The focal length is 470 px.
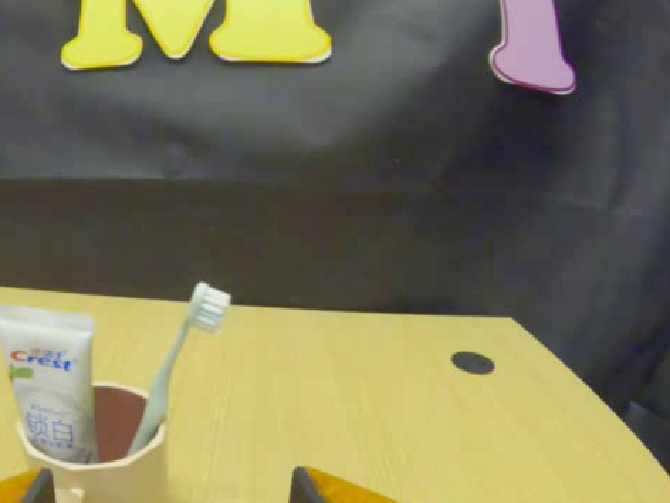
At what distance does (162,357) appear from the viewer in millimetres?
430

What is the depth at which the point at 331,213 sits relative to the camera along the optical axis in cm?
57.2

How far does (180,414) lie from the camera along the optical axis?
0.34 m

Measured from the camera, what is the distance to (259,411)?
0.36 metres

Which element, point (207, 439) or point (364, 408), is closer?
point (207, 439)

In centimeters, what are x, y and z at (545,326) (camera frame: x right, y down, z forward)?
(34.7, 11.9, 66.2)

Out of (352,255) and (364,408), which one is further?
(352,255)

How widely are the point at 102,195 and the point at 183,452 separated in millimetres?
391

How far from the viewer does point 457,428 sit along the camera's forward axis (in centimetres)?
36.7

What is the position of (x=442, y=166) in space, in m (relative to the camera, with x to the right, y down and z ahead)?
(0.144, -0.121, 0.570)

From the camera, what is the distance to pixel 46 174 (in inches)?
19.60

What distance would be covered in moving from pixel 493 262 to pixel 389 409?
1.072 ft

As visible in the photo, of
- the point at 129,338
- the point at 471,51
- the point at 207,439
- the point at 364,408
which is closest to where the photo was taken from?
the point at 207,439

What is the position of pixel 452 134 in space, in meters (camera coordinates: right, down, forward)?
(0.160, -0.166, 0.558)

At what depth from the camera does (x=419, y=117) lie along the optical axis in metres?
0.55

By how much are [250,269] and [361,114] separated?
264 millimetres

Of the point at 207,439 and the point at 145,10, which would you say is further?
the point at 145,10

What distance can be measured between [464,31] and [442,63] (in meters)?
0.07

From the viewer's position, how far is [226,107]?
518 millimetres

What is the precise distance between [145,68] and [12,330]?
0.48 m

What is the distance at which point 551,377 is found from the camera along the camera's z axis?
1.565 feet

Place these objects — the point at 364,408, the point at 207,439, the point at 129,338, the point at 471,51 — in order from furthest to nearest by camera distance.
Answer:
the point at 471,51 > the point at 129,338 > the point at 364,408 > the point at 207,439

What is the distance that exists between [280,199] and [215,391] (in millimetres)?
281
